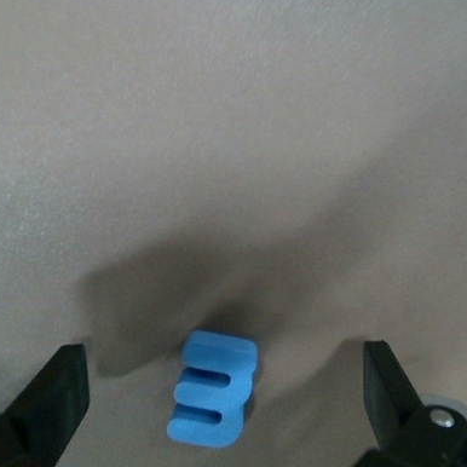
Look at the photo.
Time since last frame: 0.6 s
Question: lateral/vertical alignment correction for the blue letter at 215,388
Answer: 0.002 m to the left / 0.006 m down

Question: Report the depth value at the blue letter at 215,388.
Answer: roughly 0.150 m

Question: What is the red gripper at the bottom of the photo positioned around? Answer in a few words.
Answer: The gripper is black; a blue letter-shaped piece.

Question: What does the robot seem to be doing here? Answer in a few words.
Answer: Probably picking up or placing a small piece.

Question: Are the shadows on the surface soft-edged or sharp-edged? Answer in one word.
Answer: Soft

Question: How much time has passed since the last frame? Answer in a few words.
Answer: 0.6 seconds

